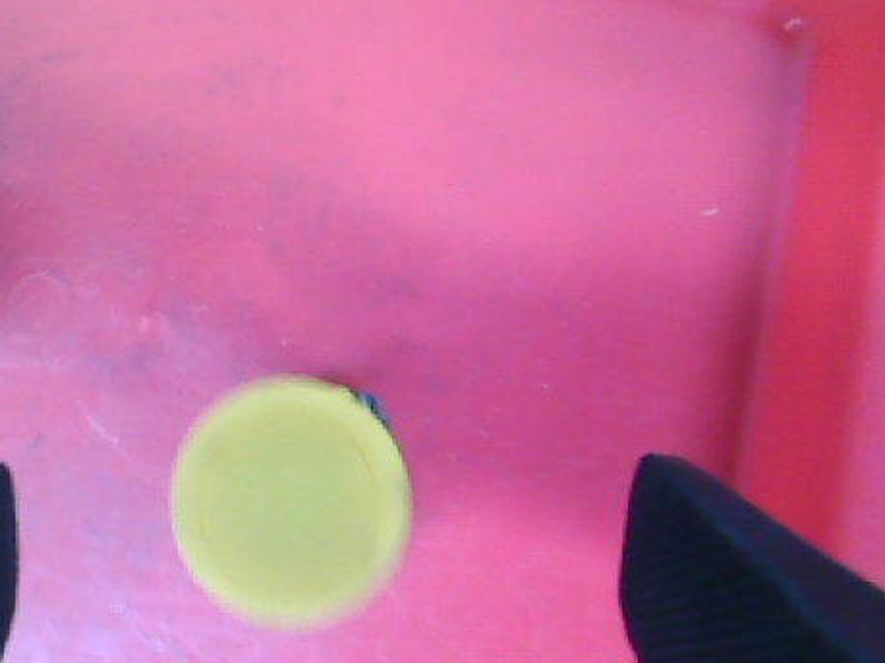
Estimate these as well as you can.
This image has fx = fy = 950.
Q: how far are the fingertips from the yellow button located at <292, 488>?
(1) 66 millimetres
(2) 16 millimetres
(3) 32 millimetres
(4) 134 millimetres
Answer:
3
